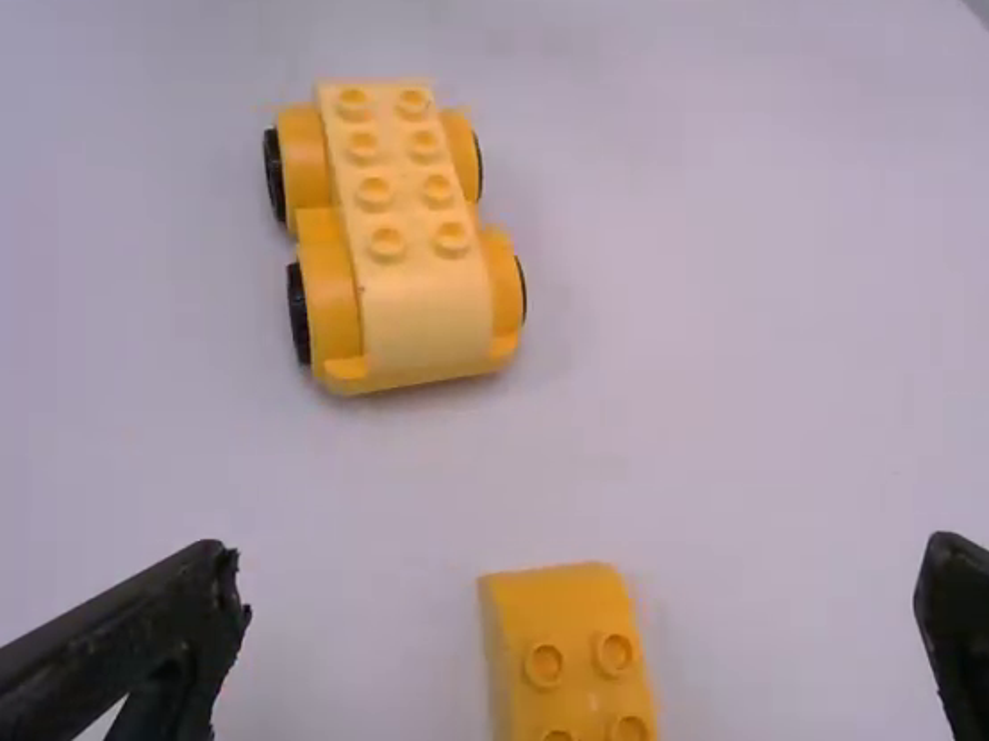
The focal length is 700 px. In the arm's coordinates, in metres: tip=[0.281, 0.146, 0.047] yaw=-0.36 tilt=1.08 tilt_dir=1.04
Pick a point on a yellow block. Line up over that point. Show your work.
Yellow block: at (561, 634)
Going straight down, the gripper lands at: (466, 671)
Gap right in the image ≈ 0.016 m
Gap up in the image ≈ 0.005 m
Image right, in the arm's axes = (cos(yaw), sin(yaw)) = (cos(-0.36), sin(-0.36)) = (0.936, -0.352)
Image up, in the arm's axes = (-sin(yaw), cos(yaw)) = (0.352, 0.936)
Move = gap right × image right + gap up × image up = 0.016 × (0.936, -0.352) + 0.005 × (0.352, 0.936) = (0.017, -0.001) m
New position = tip + move = (0.281, 0.146) + (0.017, -0.001) = (0.298, 0.145) m
Distance to move = √(0.017² + (-0.001)²) = 0.017 m
Lined up already (within 0.02 m)? 0.017 < 0.02, so yes
